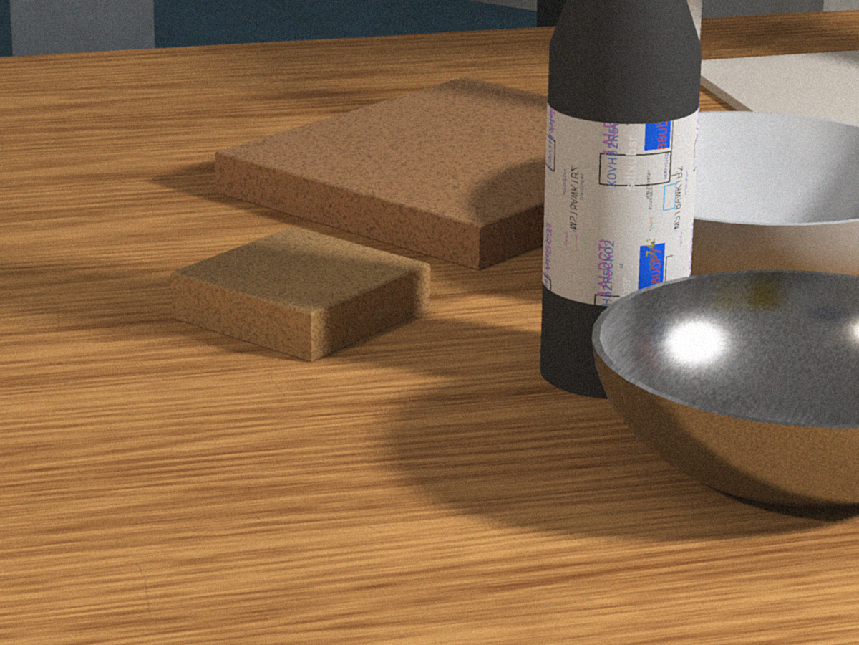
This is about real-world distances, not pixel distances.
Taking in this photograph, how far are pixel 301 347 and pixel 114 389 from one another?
0.08m

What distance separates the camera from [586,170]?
916 mm

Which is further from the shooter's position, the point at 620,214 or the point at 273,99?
the point at 273,99

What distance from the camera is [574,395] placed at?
3.117 ft

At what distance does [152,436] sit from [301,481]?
72 millimetres

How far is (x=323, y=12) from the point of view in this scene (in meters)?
4.94

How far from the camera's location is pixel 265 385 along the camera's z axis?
95.6 cm

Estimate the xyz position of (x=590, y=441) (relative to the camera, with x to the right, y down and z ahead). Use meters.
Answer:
(0.062, 0.046, 0.908)

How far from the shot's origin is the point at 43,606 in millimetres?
778

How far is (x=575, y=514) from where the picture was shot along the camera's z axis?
0.85 m

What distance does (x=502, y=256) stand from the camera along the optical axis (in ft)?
3.60

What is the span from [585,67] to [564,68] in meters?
0.01

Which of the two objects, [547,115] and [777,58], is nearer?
[547,115]

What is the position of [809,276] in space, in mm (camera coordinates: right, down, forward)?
(152, -18, 939)

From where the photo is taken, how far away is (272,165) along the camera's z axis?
1.16 m

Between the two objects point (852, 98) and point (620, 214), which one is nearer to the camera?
point (620, 214)

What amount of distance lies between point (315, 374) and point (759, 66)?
0.54m
